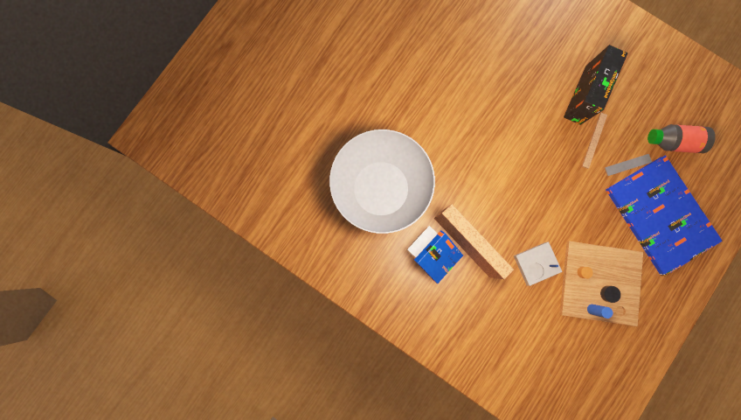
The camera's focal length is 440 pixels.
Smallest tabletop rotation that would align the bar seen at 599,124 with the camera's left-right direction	68°
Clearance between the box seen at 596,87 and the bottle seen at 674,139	12.7 centimetres
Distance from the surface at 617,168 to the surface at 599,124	9.8 centimetres
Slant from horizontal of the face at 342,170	66°
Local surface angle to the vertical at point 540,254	90°
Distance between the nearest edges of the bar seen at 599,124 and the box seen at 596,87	2.8 centimetres
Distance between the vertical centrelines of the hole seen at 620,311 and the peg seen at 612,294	4.0 centimetres
